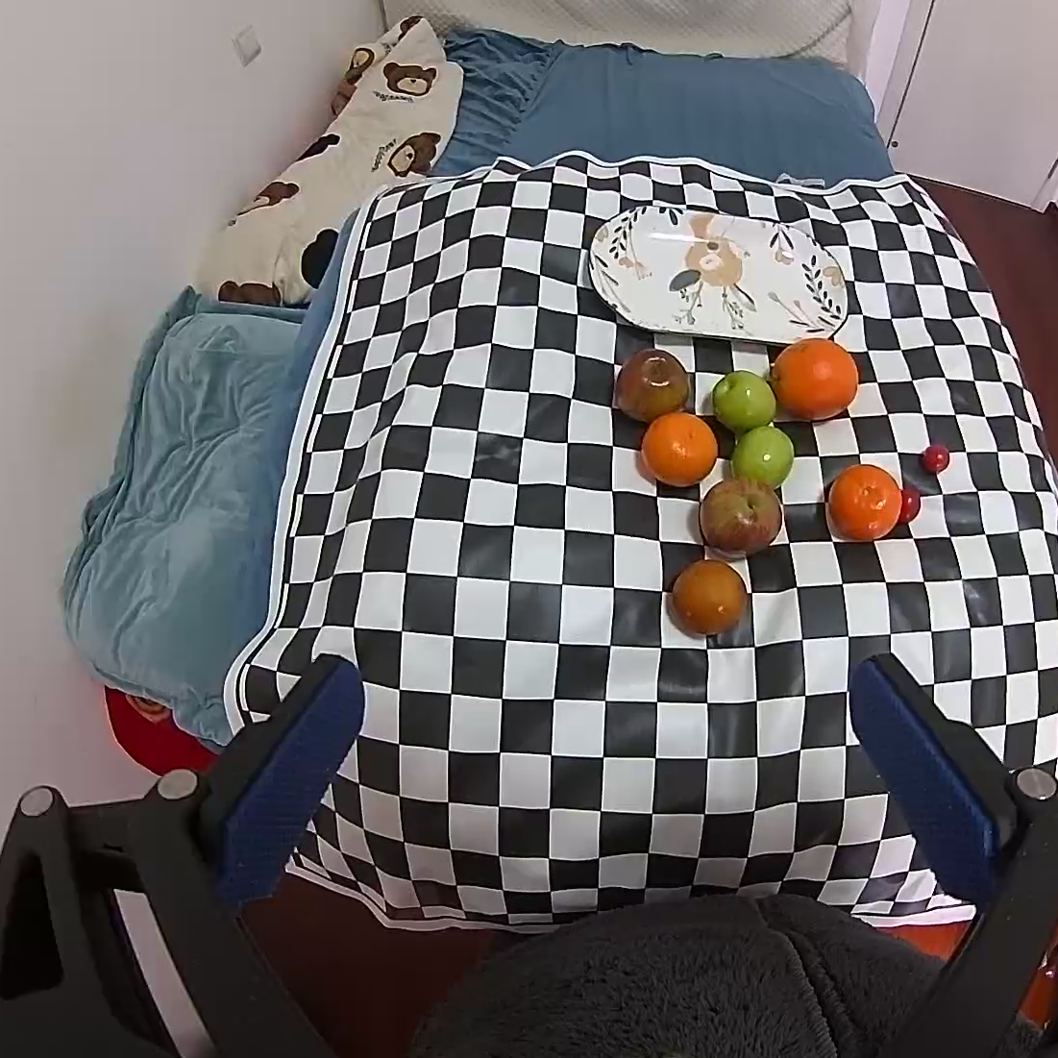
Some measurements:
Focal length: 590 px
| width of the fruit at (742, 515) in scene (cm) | 6.5 |
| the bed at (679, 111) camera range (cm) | 123.4 |
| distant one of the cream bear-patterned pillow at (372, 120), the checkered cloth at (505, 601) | cream bear-patterned pillow |
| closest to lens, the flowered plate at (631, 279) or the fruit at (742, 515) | fruit |
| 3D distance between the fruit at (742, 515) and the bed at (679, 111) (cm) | 123.1 |
